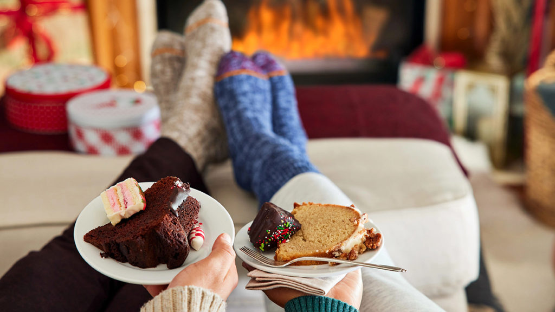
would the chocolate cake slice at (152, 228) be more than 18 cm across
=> Nope.
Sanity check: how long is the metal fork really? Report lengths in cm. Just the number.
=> 18.6
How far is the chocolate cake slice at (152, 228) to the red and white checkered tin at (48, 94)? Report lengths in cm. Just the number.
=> 82.8
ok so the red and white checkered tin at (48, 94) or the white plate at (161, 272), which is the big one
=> red and white checkered tin
